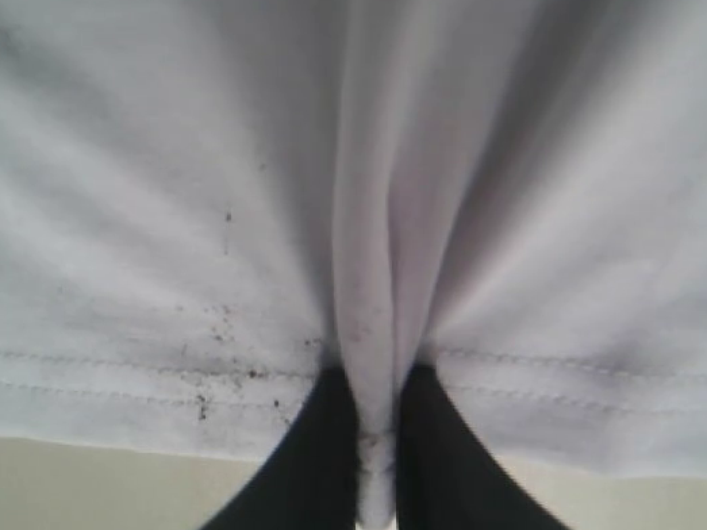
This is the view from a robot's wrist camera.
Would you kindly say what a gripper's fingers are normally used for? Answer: Grasping and holding objects
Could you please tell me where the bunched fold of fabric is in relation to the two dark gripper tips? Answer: The bunched fold is between the two dark gripper tips.
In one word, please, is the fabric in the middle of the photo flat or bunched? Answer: Bunched
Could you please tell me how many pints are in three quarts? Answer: Six pints
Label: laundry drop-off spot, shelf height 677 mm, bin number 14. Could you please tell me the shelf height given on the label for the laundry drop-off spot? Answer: The shelf height given on the label is 677 mm.
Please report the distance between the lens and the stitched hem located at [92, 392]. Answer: 4.7 in
